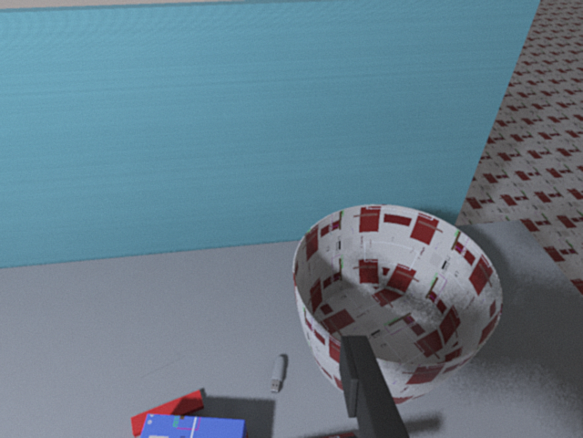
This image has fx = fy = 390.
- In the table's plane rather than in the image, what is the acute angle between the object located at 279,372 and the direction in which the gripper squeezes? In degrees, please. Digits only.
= 82
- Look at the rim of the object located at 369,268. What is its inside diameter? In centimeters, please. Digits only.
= 20
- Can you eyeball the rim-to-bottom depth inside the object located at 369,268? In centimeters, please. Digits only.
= 12
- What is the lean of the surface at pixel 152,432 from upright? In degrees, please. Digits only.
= 90
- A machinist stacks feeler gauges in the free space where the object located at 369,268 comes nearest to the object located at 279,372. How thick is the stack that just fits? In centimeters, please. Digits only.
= 3
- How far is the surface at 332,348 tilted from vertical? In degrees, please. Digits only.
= 5
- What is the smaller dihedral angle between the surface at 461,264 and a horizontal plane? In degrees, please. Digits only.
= 83
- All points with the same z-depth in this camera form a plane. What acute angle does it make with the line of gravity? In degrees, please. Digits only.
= 42
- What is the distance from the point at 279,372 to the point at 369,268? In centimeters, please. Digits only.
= 17
